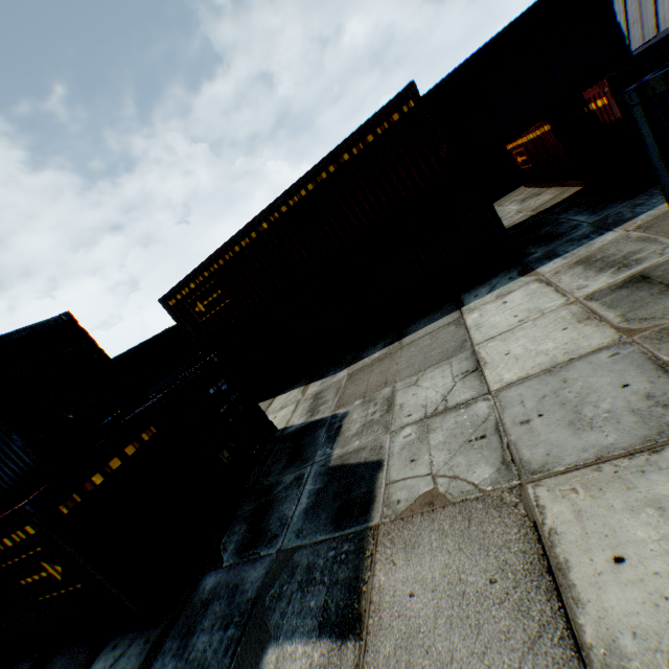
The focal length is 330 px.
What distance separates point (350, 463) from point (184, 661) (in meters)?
3.64

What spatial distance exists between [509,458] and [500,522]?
903 mm

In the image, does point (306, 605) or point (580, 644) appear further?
point (306, 605)

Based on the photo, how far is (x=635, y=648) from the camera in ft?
7.70

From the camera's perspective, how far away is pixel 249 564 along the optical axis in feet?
18.5

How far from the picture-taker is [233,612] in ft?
16.2

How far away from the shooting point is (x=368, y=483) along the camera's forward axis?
5586 millimetres

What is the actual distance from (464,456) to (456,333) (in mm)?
4253

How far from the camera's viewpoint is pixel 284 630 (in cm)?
415

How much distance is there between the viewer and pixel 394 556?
13.5 ft

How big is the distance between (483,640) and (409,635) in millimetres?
739

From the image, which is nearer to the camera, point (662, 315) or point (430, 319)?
point (662, 315)

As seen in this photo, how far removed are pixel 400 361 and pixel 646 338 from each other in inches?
204

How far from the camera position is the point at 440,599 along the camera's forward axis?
3.38 metres

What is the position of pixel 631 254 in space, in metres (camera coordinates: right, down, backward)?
(5.97, -1.61, -6.71)

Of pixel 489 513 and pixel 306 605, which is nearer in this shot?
pixel 489 513

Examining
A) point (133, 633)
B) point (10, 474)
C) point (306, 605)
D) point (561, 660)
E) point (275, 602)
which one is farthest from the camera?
point (10, 474)

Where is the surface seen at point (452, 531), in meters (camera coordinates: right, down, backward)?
(1.38, 2.32, -3.94)

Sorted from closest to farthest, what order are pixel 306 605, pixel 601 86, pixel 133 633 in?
pixel 306 605 < pixel 133 633 < pixel 601 86

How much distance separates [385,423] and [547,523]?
3.66 metres

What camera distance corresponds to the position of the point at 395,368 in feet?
29.3

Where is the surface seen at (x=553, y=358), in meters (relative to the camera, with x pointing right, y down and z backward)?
(3.59, 0.39, -5.48)

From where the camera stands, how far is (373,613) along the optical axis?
367 cm
